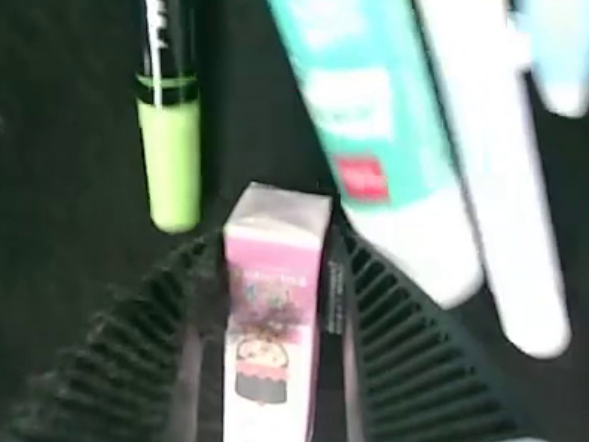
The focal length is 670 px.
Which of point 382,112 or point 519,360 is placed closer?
point 382,112

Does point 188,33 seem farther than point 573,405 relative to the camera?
No

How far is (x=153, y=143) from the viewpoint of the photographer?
128 millimetres

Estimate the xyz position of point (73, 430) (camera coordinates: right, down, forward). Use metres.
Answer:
(-0.028, 0.026, 0.088)

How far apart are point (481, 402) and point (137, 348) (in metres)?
0.049

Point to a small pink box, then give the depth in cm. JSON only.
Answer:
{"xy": [268, 340], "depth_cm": 12.8}

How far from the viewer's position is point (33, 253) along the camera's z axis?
0.482 ft

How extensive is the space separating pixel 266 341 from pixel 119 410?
40 mm

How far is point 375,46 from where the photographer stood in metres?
0.110

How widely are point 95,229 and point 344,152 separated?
2.21 inches

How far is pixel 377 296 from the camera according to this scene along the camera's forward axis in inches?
4.47

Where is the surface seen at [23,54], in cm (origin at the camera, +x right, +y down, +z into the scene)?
(-5.0, -3.1, 12.3)

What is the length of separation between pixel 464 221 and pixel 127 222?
6.9 centimetres

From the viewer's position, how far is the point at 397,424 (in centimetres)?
9.0

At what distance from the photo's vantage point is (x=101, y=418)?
3.58 inches

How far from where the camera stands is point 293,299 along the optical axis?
12.3cm

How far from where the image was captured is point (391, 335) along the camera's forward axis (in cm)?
10.4
